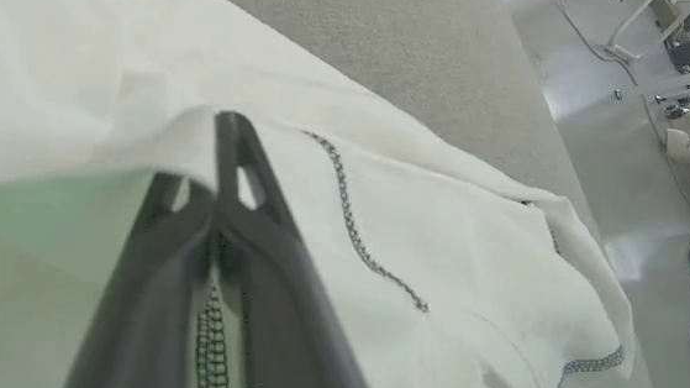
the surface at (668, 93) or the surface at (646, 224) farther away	The surface at (668, 93)
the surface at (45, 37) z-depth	14.3 centimeters
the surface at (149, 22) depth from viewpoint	19.3 centimeters
